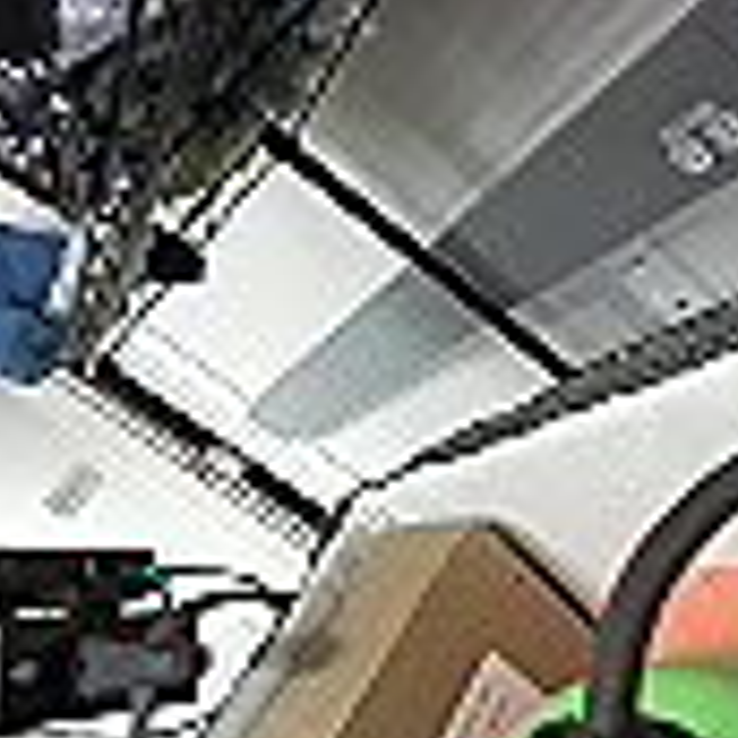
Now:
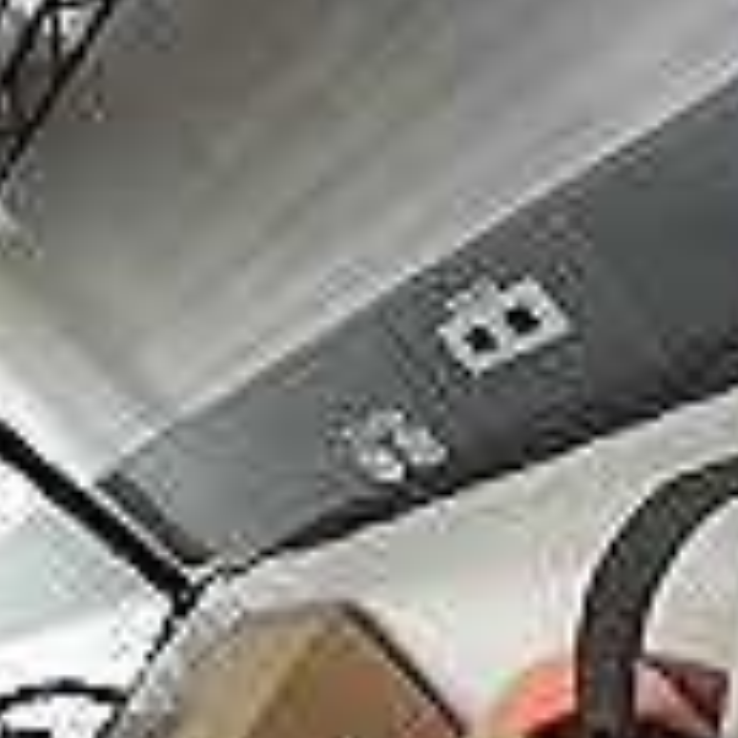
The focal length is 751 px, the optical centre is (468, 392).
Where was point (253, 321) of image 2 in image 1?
[570, 66]
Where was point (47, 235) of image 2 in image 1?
[398, 32]
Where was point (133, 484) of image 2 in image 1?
[462, 242]
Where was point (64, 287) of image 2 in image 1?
[409, 77]
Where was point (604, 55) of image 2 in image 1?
out of view
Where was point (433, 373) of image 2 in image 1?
out of view
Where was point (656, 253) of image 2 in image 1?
out of view
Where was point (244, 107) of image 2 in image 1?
out of view
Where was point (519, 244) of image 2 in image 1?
out of view
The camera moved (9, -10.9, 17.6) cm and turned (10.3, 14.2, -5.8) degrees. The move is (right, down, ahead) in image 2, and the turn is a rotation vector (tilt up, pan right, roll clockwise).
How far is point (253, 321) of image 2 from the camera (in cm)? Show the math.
Same point in image 1: (570, 66)
Lens distortion: small
Without the rotation = (570, 66) rotated by (-10.3, -14.2, 5.8) degrees = (406, 220)
Disparity in x = 406 − 253 = 153 px
Pixels from centre = 406 − 468 = -62 px
Depth = (focal length × move right − pixels from centre × move ahead) / disparity = (751 × 9 − (-62) × 17.6) / 153 = (6759 − (-1091.2)) / 153 = 7850.2 / 153 = 51.3 cm
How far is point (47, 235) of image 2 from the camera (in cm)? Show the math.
Same point in image 1: (398, 32)
Lens distortion: small
Without the rotation = (398, 32) rotated by (-10.3, -14.2, 5.8) degrees = (244, 160)
Disparity in x = 244 − 47 = 197 px
Pixels from centre = 244 − 468 = -224 px
Depth = (focal length × move right − pixels from centre × move ahead) / disparity = (751 × 9 − (-224) × 17.6) / 197 = (6759 − (-3942.4)) / 197 = 10701.4 / 197 = 54.3 cm
